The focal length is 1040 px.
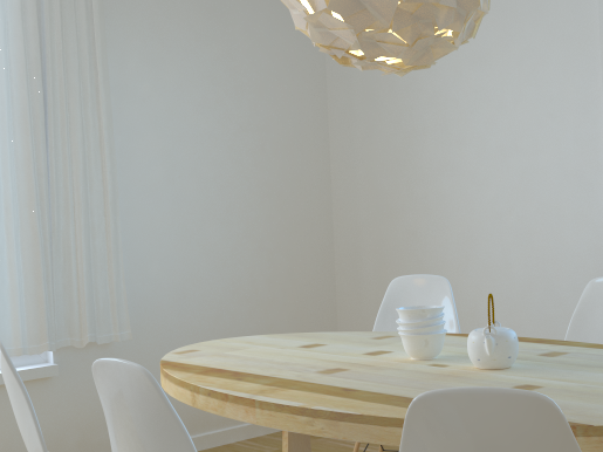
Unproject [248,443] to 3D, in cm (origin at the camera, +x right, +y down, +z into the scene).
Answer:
(-26, 111, 540)

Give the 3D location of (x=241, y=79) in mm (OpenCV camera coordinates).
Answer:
(-313, -778, 5495)

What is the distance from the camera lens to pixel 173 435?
7.41 feet

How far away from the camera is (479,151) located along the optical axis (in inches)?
197

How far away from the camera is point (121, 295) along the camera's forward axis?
16.3 ft

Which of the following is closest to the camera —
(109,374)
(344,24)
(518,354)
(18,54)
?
(109,374)

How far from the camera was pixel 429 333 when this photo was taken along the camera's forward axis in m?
3.12

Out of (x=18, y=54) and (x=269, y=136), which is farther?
(x=269, y=136)

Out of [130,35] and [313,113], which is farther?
[313,113]

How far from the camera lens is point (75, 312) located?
15.7 feet

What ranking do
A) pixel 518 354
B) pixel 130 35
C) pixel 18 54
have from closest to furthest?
1. pixel 518 354
2. pixel 18 54
3. pixel 130 35

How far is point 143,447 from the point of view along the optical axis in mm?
2332

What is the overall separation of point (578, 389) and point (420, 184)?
2.85 metres

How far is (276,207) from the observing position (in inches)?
222

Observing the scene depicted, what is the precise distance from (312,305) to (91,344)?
4.36ft

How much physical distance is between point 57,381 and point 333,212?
1819 millimetres

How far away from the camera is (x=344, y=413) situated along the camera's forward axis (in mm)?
2469

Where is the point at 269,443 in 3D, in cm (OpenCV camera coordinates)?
(-16, 110, 537)

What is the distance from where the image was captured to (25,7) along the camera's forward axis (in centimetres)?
468

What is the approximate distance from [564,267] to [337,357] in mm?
1744

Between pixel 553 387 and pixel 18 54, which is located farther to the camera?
pixel 18 54

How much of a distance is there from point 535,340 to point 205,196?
7.75ft

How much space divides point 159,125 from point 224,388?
252 cm
